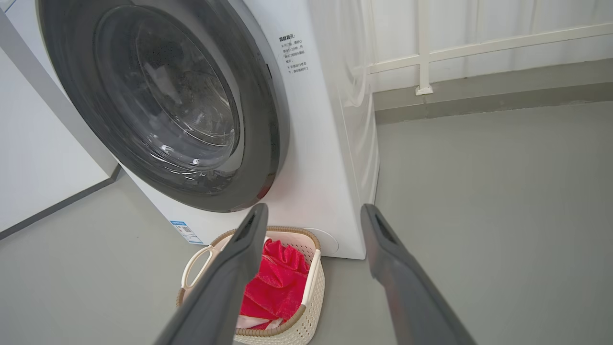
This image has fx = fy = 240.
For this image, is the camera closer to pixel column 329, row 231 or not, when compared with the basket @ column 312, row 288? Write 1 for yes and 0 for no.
0
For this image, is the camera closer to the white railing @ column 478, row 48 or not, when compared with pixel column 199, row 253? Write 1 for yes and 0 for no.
0
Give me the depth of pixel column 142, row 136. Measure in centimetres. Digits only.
51.8
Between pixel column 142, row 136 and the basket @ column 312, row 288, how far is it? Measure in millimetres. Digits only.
481
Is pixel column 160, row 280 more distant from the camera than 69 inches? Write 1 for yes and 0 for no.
0
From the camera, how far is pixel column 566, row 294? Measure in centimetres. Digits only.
38.9
